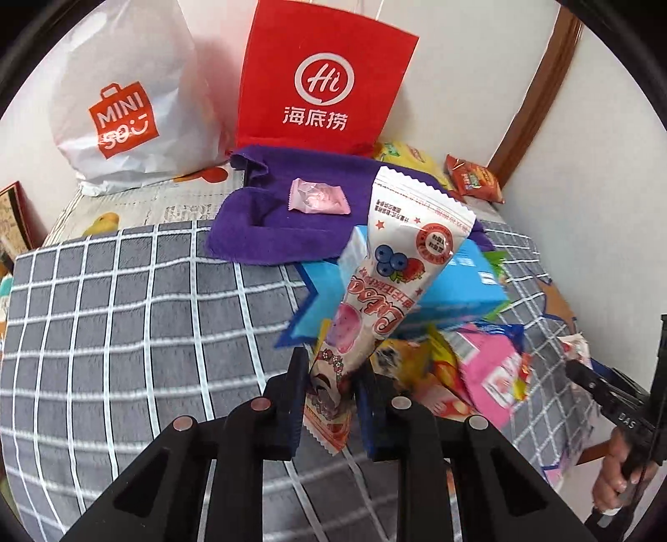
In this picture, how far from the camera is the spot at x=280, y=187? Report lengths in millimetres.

320

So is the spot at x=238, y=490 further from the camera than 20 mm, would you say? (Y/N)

Y

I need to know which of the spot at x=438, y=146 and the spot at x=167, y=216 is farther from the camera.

spot at x=438, y=146

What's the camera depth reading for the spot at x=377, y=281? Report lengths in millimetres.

80

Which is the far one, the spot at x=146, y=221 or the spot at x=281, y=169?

spot at x=281, y=169

